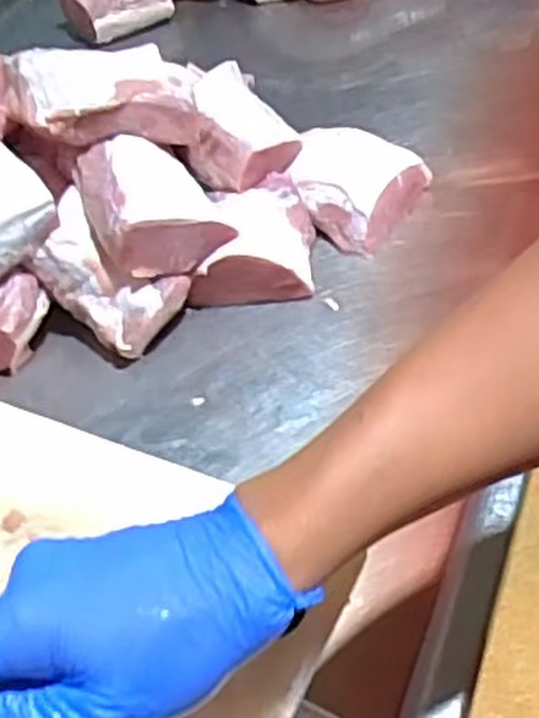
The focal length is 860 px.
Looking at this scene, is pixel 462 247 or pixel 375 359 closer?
pixel 375 359

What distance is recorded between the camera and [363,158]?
944 millimetres

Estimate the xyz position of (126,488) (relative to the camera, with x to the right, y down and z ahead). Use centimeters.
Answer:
(-7.9, 7.1, 52.8)

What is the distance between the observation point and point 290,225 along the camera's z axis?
0.904 meters

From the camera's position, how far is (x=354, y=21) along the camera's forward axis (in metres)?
1.419

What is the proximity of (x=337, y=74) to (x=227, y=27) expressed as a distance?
0.211 meters

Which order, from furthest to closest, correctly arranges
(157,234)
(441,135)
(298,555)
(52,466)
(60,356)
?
(441,135)
(60,356)
(157,234)
(52,466)
(298,555)

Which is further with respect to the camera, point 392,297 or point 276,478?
point 392,297

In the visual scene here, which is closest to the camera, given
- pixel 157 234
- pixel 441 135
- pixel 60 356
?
pixel 157 234

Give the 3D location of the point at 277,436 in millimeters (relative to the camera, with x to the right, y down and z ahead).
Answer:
(10, 63, 767)

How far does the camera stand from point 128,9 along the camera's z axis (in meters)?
1.353

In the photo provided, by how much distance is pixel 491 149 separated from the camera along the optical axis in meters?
1.011

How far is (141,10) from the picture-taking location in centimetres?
136.9

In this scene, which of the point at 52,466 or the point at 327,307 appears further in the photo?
the point at 327,307

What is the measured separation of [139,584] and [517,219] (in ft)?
2.293

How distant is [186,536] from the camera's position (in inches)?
14.00

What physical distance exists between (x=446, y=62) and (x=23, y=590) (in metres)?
1.117

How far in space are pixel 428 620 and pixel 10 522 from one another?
11.38 inches

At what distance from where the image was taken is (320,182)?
36.21 inches

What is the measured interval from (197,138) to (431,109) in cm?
36.8

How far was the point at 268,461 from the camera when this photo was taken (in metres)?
0.756

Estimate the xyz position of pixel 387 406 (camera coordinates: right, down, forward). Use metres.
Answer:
(0.050, 0.018, 0.359)

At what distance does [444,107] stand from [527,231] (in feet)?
0.859
